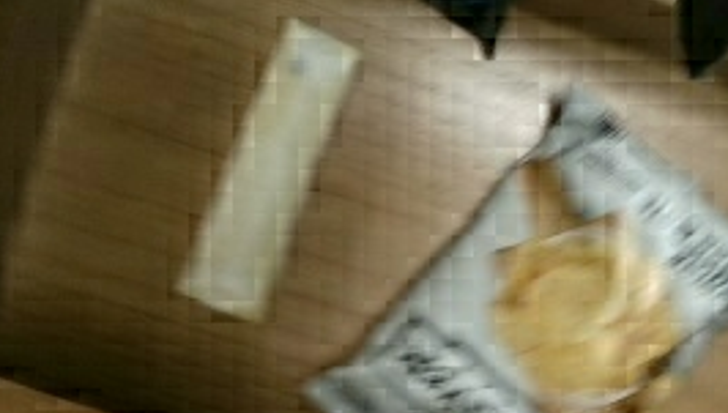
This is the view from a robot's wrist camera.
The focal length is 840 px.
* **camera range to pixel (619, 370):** 31 cm
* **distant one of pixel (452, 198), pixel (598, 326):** pixel (452, 198)
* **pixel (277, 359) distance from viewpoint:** 37 cm
